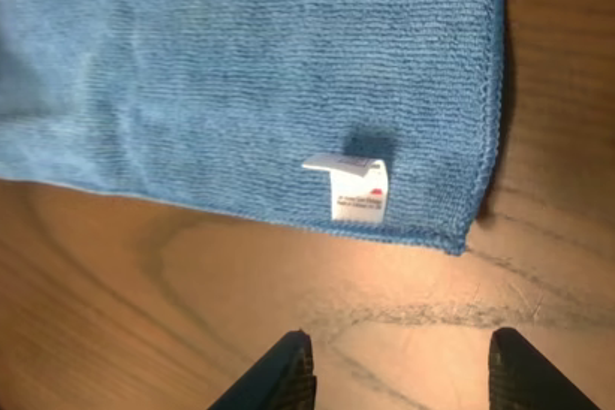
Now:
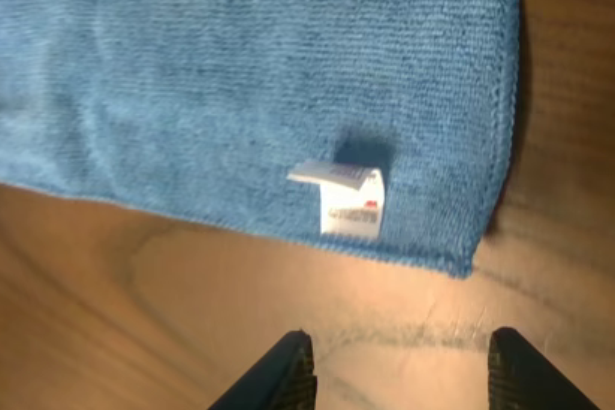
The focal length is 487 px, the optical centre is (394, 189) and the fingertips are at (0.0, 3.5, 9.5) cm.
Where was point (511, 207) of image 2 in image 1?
[500, 192]
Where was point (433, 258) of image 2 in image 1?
[430, 237]
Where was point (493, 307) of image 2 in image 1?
[486, 284]
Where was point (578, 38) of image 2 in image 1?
[555, 40]
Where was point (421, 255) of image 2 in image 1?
[419, 235]
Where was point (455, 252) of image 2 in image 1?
[450, 232]
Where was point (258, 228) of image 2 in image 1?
[275, 217]
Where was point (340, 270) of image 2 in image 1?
[348, 253]
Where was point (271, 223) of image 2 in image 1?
[287, 212]
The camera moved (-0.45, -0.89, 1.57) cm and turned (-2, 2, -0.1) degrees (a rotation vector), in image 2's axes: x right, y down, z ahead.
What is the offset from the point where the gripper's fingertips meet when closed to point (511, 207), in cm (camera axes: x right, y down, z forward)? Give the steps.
Match in image 1: (500, 192)
Lens distortion: small
With the camera's turn undone = (500, 192) rotated by (2, -2, 0.1) degrees = (482, 175)
Disparity in y = 175 − 207 = -32 px
Pixels from centre = 175 − 189 = -14 px
Depth = (focal length × move down − pixels from centre × move ahead) ÷ disparity = (487 × (-0.89) − (-14) × 1.57) ÷ (-32) = (-433.43 − (-21.98)) ÷ (-32) = -411.45 ÷ (-32) = 12.9 cm
Right of the camera = (x − centre x) × depth ÷ focal length = (511 − 394) × 12.9 ÷ 487 = 3.1 cm
Down from the camera = (y − centre y) × depth ÷ focal length = (207 − 189) × 12.9 ÷ 487 = 0.5 cm
Offset = (right, down, depth) − fingertips = (3.1, 0.5, 12.9) − (0.0, 3.5, 9.5) = (3.1, -3.0, 3.4) cm
Between the fingers? no
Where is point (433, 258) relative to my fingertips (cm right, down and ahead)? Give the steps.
Match in image 1: (430, 237)
Lens distortion: small
With the camera's turn undone = (430, 237) rotated by (2, -2, 0.1) degrees = (413, 220)
Disparity in y = 220 − 258 = -38 px
Pixels from centre = 220 − 189 = 31 px
Depth = (focal length × move down − pixels from centre × move ahead) ÷ disparity = (487 × (-0.89) − 31 × 1.57) ÷ (-38) = (-433.43 − 48.67) ÷ (-38) = -482.1 ÷ (-38) = 12.7 cm
Right of the camera = (x − centre x) × depth ÷ focal length = (433 − 394) × 12.7 ÷ 487 = 1.0 cm
Down from the camera = (y − centre y) × depth ÷ focal length = (258 − 189) × 12.7 ÷ 487 = 1.8 cm
Offset = (right, down, depth) − fingertips = (1.0, 1.8, 12.7) − (0.0, 3.5, 9.5) = (1.0, -1.7, 3.2) cm
Between the fingers? no
